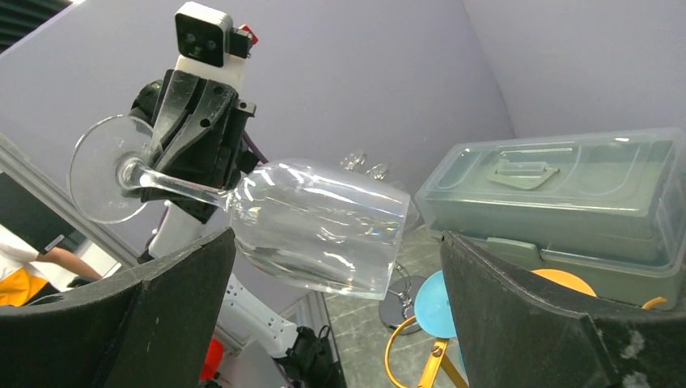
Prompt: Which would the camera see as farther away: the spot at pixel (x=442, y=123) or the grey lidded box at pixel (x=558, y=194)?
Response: spot at pixel (x=442, y=123)

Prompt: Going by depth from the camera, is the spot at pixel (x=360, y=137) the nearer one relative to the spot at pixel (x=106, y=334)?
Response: nope

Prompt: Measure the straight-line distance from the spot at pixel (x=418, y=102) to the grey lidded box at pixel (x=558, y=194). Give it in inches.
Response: 18.3

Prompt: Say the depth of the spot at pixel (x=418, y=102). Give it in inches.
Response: 35.8

